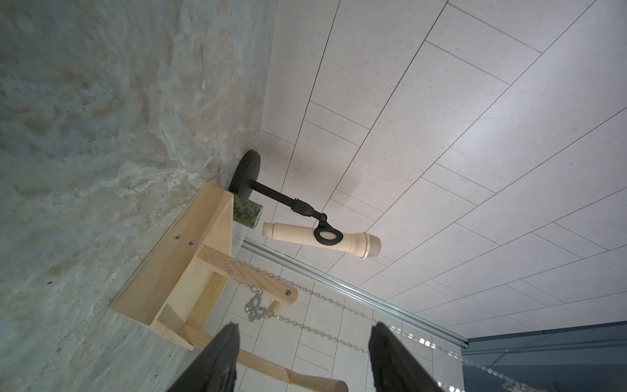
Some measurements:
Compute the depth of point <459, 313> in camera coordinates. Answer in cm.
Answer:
73.5 cm.
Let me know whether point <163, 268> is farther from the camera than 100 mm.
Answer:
Yes.
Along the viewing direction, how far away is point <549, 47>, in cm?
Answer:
27.5 cm.
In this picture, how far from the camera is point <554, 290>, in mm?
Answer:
542 mm.
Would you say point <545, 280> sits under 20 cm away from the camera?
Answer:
No.
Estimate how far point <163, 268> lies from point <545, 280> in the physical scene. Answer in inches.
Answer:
31.2 in.
